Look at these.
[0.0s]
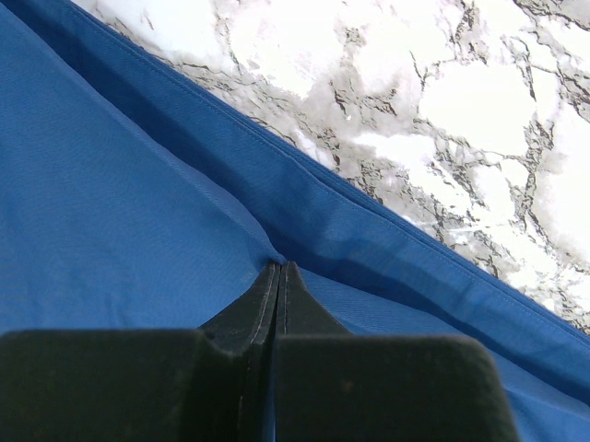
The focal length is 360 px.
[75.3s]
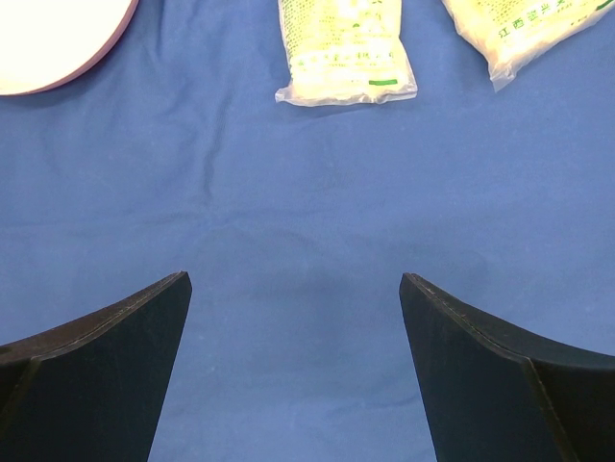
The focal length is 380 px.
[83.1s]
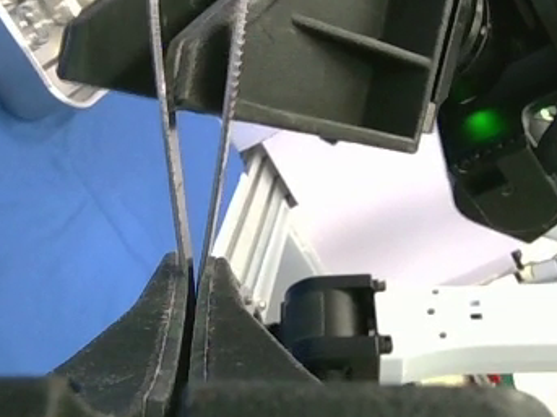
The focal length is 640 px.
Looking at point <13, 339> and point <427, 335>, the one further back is point <427, 335>.
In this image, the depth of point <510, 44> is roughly 26cm.
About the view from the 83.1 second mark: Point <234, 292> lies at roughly 12cm from the camera.
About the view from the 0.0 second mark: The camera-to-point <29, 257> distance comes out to 20cm.
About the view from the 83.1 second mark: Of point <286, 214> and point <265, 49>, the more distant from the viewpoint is point <286, 214>.
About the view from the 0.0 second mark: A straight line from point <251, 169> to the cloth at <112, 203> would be 7cm long.
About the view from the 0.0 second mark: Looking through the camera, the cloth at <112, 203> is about 19cm away.
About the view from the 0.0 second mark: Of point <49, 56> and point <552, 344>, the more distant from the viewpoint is point <552, 344>.
